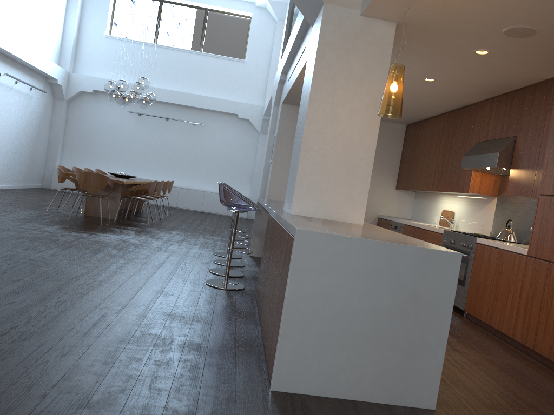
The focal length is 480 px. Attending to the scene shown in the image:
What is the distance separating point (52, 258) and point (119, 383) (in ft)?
9.66

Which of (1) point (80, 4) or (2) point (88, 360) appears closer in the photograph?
(2) point (88, 360)

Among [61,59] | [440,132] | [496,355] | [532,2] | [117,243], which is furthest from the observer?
[61,59]

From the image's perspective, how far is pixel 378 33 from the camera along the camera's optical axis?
382 centimetres

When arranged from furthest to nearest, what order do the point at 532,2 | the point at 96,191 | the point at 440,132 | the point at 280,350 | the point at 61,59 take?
the point at 61,59 → the point at 96,191 → the point at 440,132 → the point at 532,2 → the point at 280,350

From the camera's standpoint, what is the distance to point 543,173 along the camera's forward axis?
4103mm

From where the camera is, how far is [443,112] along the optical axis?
22.8 feet

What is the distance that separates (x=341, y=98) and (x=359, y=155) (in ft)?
1.57

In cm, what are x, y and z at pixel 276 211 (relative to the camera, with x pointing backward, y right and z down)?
(-395, -1, 3)

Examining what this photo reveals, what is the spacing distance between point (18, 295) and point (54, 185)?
36.5 ft

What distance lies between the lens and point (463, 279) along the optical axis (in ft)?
17.0

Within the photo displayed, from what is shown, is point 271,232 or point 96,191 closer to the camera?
point 271,232

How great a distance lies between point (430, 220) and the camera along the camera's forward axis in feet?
25.3

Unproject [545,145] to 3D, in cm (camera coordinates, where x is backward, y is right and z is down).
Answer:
(-450, 252, -59)

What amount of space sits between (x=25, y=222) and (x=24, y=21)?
6.68 meters

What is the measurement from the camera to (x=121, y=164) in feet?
46.3

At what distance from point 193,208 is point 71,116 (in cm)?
445

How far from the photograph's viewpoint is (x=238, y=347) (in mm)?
3083

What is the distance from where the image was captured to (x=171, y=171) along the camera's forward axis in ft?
46.8

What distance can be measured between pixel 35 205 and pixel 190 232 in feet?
10.1

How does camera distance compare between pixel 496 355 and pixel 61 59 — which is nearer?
pixel 496 355

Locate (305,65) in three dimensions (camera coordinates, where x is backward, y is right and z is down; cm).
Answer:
(-557, 33, -165)

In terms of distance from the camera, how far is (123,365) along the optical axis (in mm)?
2527
